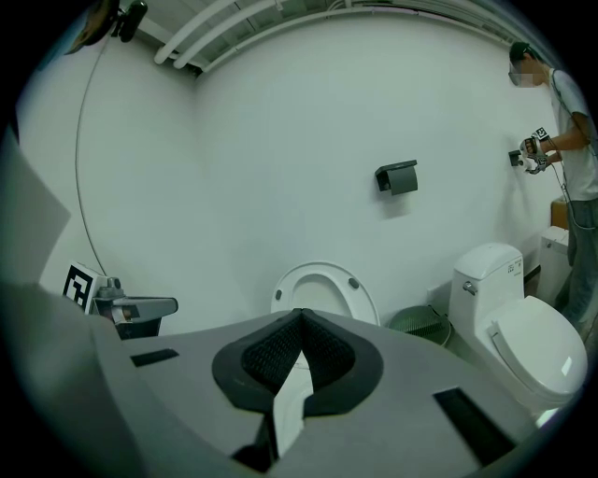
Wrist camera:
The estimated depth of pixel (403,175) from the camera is 50 centimeters.
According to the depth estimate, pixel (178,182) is 71 centimeters from the camera.
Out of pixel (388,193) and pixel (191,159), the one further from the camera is pixel (191,159).
